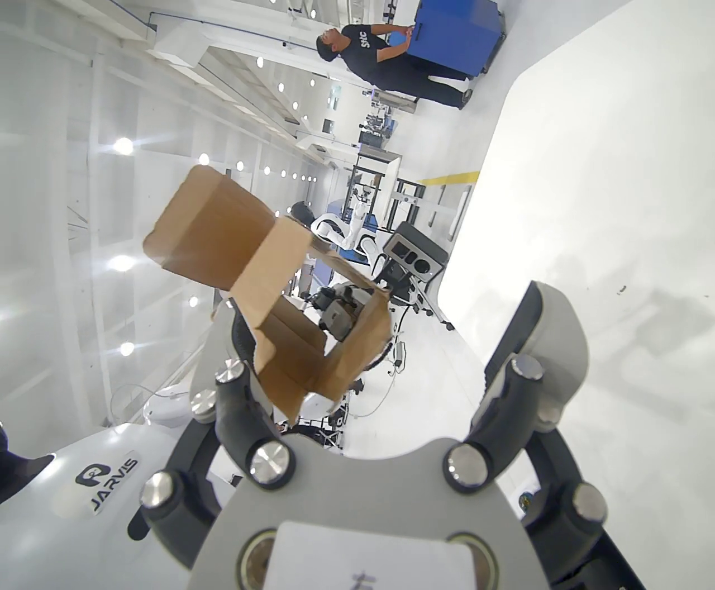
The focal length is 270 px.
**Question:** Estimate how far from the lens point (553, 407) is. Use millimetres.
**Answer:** 74 millimetres from the camera.

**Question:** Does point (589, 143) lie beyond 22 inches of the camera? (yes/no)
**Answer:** No

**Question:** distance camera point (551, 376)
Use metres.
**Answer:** Approximately 0.077 metres.

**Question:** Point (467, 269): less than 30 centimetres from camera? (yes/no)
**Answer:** No

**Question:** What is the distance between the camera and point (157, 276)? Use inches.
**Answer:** Maybe 183.1 inches.

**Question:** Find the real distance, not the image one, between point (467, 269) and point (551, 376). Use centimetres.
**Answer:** 59.2 centimetres or so.

